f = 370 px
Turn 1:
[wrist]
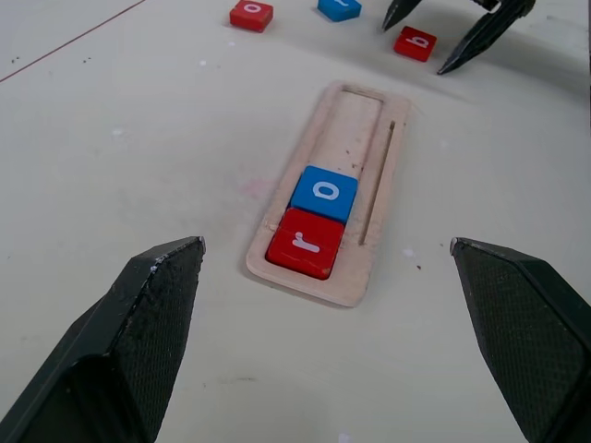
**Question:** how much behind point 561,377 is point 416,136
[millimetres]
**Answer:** 178

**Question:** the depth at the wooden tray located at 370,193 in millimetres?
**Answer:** 203

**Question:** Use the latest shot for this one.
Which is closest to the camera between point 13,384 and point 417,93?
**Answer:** point 13,384

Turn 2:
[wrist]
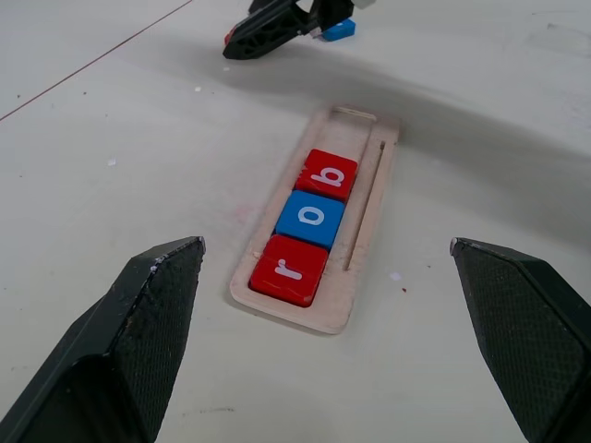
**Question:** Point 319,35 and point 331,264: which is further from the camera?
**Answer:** point 319,35

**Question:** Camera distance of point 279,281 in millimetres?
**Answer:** 174

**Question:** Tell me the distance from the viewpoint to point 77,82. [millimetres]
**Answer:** 265

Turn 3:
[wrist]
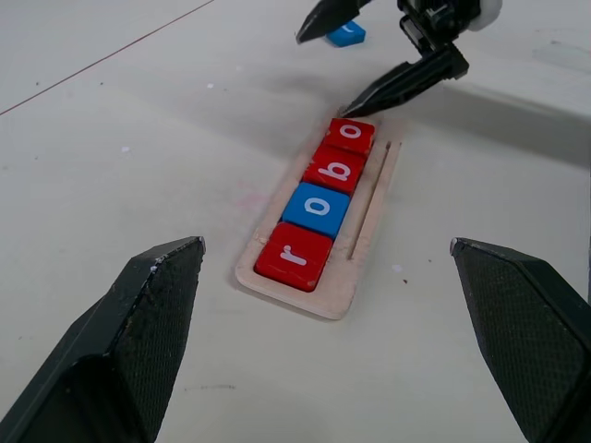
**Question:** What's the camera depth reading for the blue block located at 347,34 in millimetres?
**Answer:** 333

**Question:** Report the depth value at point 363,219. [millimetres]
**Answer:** 204

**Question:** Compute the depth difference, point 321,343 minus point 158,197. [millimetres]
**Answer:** -42

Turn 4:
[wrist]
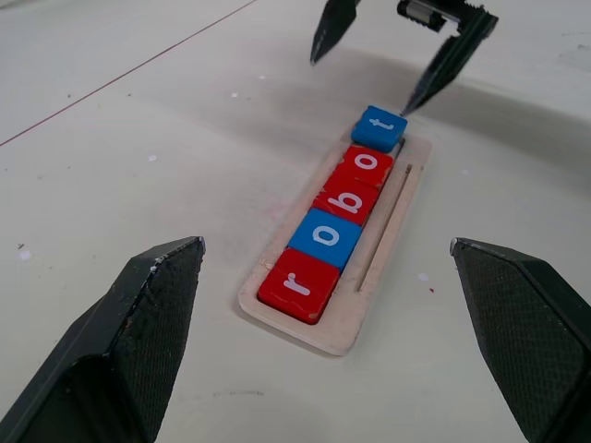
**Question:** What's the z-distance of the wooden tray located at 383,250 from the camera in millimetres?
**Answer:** 199

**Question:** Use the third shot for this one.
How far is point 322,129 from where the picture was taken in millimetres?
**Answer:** 253

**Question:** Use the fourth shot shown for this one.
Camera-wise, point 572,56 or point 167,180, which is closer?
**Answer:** point 167,180

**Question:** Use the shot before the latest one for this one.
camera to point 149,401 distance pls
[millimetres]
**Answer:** 68

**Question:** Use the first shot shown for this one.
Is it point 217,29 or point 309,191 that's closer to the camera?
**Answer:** point 309,191

